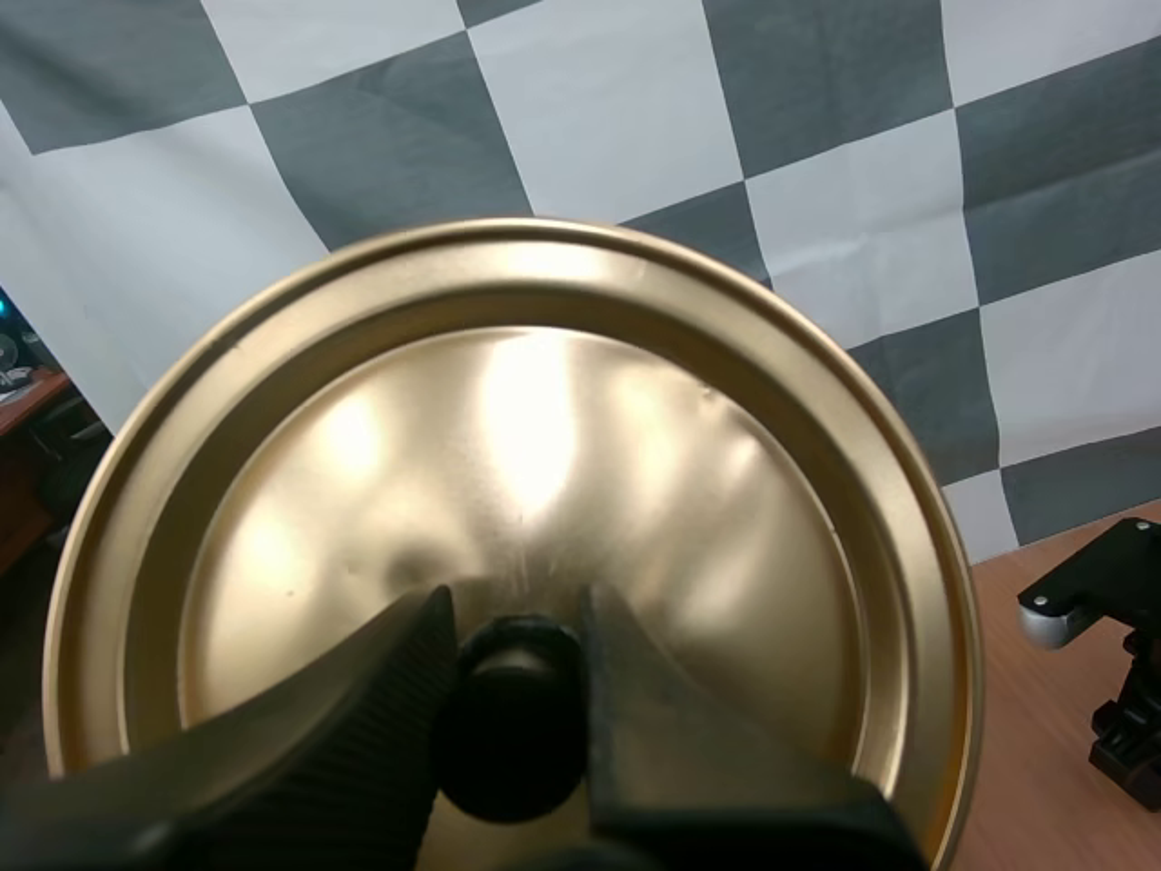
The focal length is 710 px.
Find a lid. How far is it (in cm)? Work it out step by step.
Position in the image: (514, 412)
Endpoints: (96, 476), (963, 562)
Apparent span = sqrt((963 - 96)^2 + (562 - 476)^2) = 871 px
Actual span ≈ 17.4 cm
Distance from the camera = focal length * actual span / apparent span = 710 * 17.4 / 871 = 14.2 cm
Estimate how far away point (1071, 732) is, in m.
0.492
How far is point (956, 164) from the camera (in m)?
0.516
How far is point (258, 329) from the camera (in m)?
0.145
